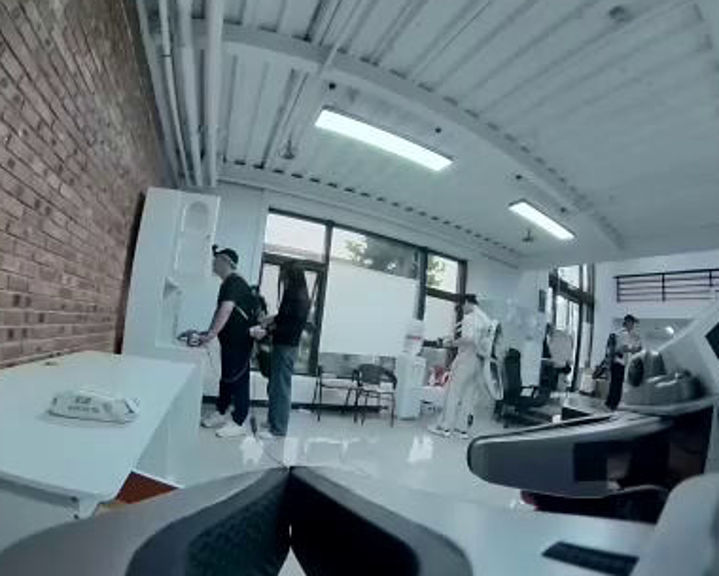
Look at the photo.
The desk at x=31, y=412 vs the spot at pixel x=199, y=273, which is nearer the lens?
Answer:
the desk at x=31, y=412
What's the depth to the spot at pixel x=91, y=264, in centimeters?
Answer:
105.3 cm
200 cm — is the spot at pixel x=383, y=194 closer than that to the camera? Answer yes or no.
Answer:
no
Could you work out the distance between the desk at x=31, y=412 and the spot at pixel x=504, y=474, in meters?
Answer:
0.755 m
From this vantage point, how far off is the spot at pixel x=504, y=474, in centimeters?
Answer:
12.8 cm
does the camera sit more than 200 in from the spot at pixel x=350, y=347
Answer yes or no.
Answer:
no
